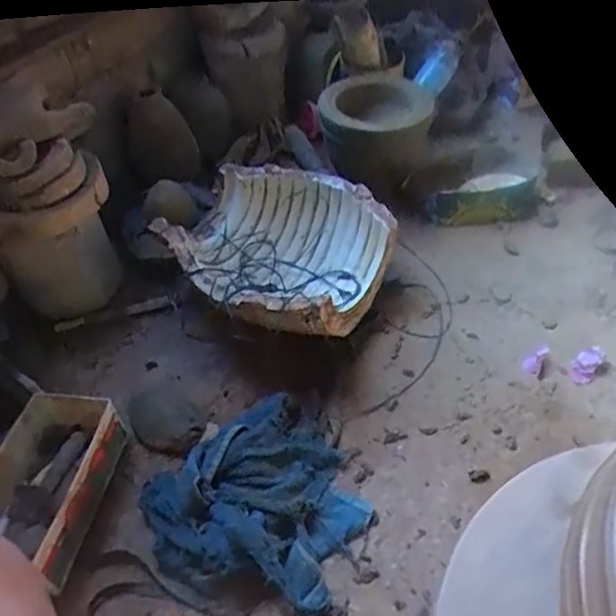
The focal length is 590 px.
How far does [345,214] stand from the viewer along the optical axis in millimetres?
1009

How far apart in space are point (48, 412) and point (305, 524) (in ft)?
1.26

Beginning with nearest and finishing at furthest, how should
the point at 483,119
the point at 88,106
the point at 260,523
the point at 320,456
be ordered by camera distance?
the point at 260,523 < the point at 320,456 < the point at 88,106 < the point at 483,119

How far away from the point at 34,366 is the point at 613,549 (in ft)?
2.87

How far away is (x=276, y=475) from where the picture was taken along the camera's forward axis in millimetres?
783

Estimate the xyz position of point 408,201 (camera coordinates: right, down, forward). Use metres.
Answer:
(0.198, -0.210, 1.160)

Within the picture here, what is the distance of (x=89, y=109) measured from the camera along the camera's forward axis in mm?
1057

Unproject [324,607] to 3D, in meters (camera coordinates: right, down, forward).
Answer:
(0.019, 0.352, 0.695)

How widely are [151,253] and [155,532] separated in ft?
1.62

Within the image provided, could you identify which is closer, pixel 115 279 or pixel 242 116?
pixel 115 279

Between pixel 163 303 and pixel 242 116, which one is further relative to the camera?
pixel 242 116

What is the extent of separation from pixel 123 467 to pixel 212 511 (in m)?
0.17

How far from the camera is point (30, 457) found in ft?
2.61

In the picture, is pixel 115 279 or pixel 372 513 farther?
pixel 115 279

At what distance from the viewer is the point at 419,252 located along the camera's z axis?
3.503 ft

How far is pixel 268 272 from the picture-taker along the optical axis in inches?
39.98

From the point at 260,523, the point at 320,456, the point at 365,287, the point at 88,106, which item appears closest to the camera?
the point at 260,523

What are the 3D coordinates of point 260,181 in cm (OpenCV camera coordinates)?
(-8.1, -21.9, 102.2)

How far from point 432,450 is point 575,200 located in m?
0.67

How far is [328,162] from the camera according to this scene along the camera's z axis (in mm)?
1198

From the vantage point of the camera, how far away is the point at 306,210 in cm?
103.9

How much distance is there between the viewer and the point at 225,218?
1039mm

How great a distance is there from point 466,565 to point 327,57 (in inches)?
43.76
